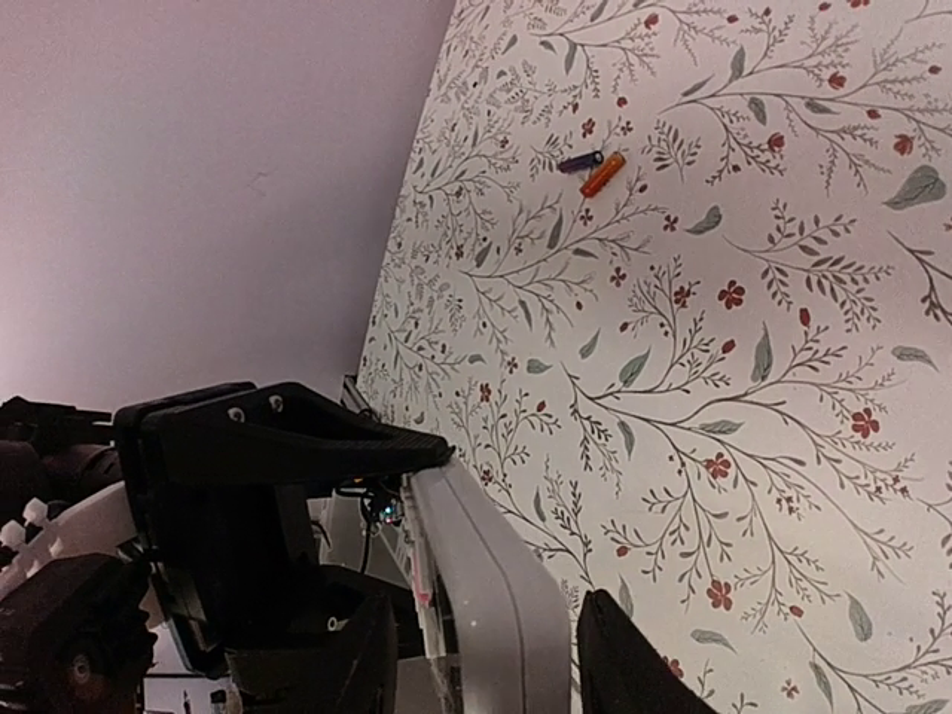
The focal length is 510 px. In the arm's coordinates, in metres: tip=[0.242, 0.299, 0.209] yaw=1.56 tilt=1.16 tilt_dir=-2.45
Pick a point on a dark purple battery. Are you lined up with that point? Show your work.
Dark purple battery: pixel (592, 159)
Going straight down, the gripper lands at: (824, 531)
Offset right in the picture ≈ -0.105 m
Offset up in the picture ≈ 0.276 m
Picture right, in the arm's axes = (cos(yaw), sin(yaw)) = (cos(1.56), sin(1.56)) = (0.011, 1.000)
Picture up, in the arm's axes = (-sin(yaw), cos(yaw)) = (-1.000, 0.011)
Move = offset right × picture right + offset up × picture up = -0.105 × (0.011, 1.000) + 0.276 × (-1.000, 0.011) = (-0.277, -0.102) m
New position = tip + move = (0.242, 0.299) + (-0.277, -0.102) = (-0.035, 0.197) m
Length of the move = √((-0.277)² + (-0.102)²) = 0.295 m
Lined up (within 0.02 m)? 0.295 ≥ 0.02, so no
